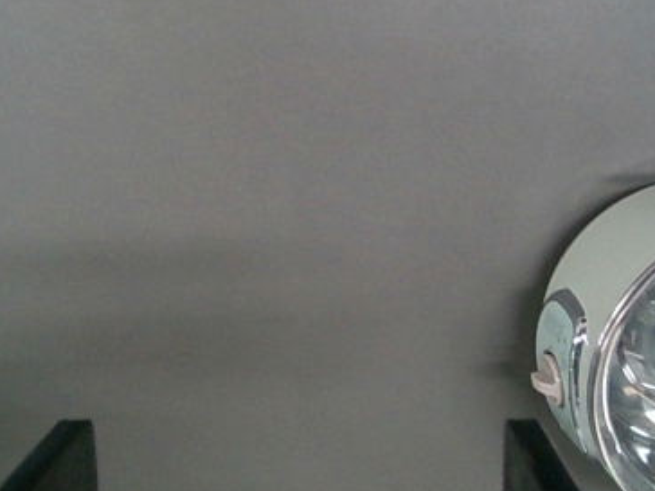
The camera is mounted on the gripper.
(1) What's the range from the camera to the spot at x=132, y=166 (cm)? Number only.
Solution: 56.8
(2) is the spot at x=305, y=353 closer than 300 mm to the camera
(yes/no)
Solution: No.
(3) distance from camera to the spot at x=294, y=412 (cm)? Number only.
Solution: 62.6
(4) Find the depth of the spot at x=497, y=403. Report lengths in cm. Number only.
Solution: 62.1
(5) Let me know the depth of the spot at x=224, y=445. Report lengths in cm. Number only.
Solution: 63.6
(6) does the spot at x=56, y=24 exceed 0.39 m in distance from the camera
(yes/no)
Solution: Yes.
